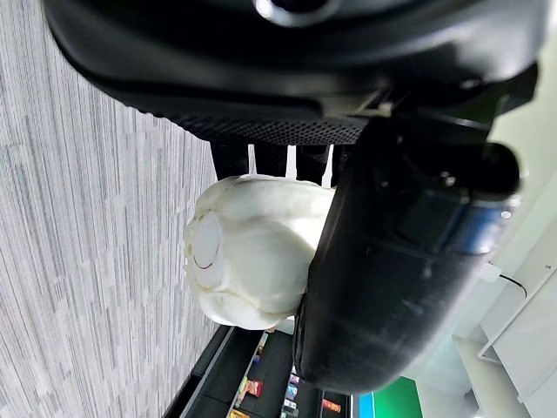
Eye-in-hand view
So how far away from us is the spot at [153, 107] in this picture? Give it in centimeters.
approx. 6.1 cm

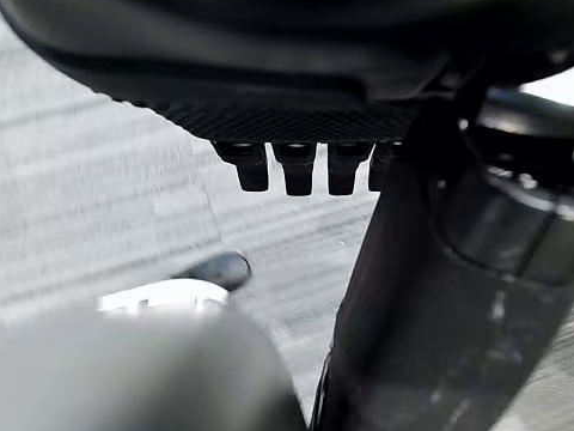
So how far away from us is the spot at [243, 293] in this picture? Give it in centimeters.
approx. 59.5 cm

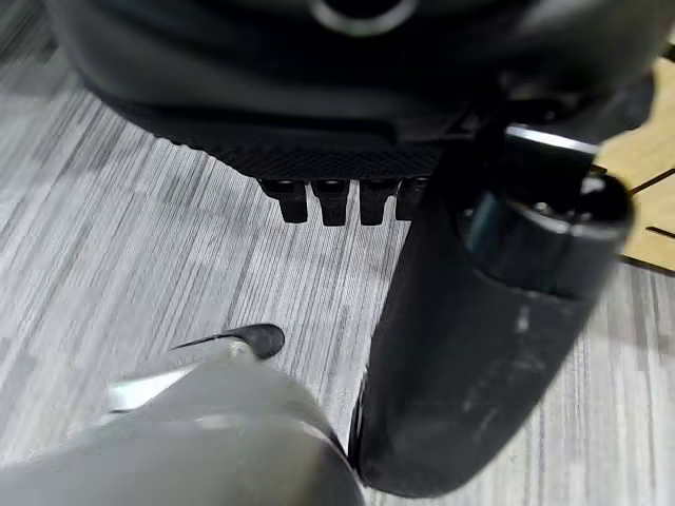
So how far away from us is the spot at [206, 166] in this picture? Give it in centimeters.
approx. 67.1 cm

